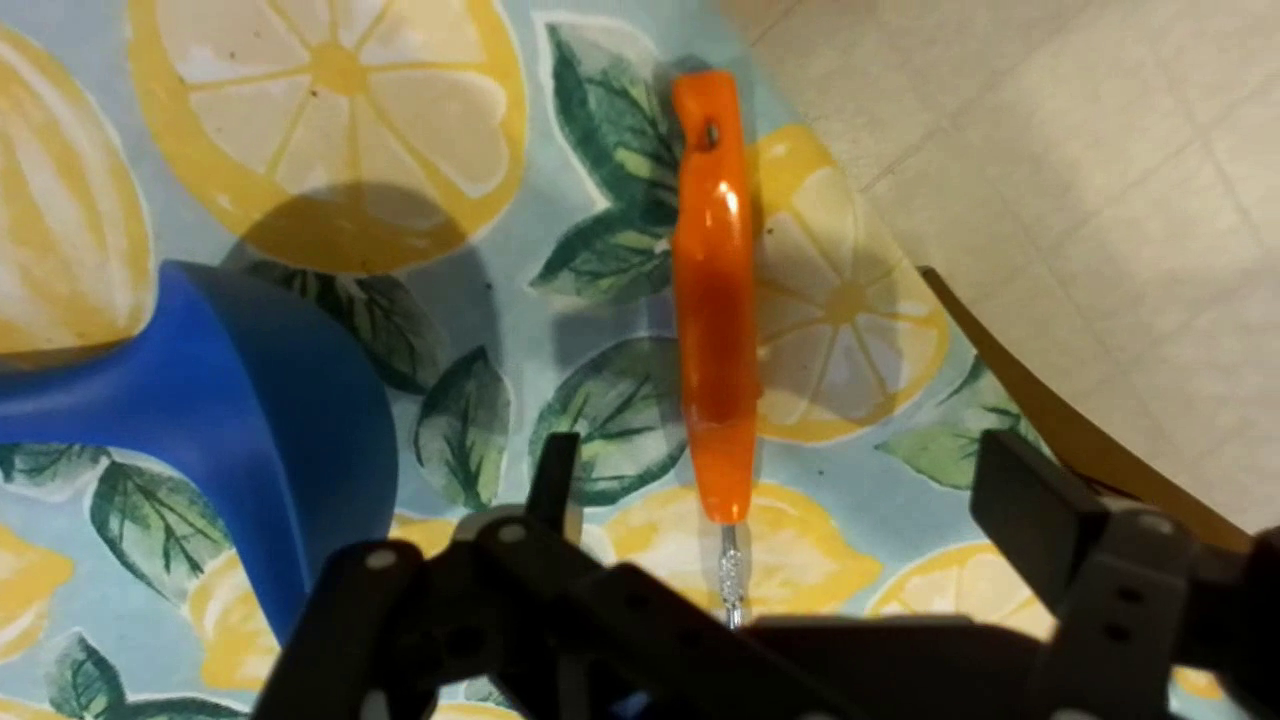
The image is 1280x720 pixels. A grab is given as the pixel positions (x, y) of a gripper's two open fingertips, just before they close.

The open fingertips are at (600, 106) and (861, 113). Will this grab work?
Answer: No

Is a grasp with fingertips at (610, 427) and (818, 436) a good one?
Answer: Yes

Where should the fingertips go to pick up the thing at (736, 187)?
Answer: [[601, 352], [829, 298]]

